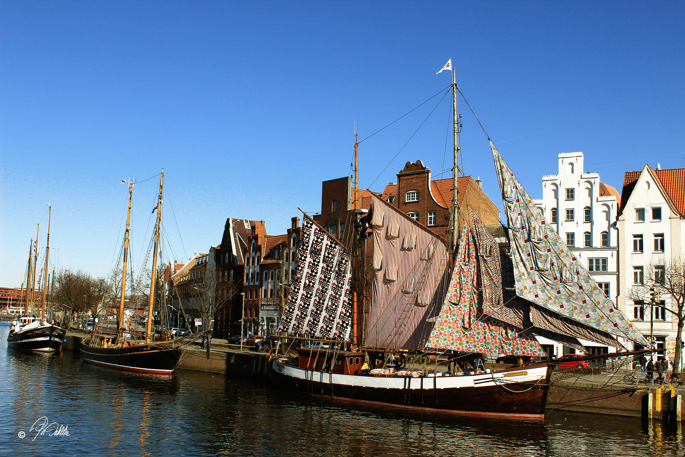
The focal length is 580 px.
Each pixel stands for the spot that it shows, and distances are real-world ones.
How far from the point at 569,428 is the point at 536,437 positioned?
10.7 feet

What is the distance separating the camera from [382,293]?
126 ft

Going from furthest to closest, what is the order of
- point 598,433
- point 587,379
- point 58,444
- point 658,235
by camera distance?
1. point 658,235
2. point 587,379
3. point 598,433
4. point 58,444

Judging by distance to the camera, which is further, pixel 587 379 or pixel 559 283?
pixel 587 379

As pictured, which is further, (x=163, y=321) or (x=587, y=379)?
(x=163, y=321)

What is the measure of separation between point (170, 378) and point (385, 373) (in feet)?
69.9

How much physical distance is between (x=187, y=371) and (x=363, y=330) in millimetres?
20372

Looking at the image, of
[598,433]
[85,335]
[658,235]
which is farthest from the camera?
[85,335]

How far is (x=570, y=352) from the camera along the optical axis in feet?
165

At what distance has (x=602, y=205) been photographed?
51.5 m

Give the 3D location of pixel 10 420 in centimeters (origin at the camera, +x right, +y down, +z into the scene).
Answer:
(-1586, 918, 2756)

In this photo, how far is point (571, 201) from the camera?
172 feet

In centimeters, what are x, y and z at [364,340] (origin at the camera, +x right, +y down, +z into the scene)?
(150, 768, 3966)

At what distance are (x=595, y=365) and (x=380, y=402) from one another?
1285 centimetres

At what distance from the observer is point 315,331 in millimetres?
41281

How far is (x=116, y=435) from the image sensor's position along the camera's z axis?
25.3 meters

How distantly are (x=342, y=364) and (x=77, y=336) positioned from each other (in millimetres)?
53550

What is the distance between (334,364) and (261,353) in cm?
1526

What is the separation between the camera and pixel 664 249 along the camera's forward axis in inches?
1917

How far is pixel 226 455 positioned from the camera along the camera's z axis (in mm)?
23000

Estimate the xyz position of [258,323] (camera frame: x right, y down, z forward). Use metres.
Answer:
(-11.33, 12.80, 77.50)

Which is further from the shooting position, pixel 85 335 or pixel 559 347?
pixel 85 335

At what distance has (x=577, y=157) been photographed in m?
52.9
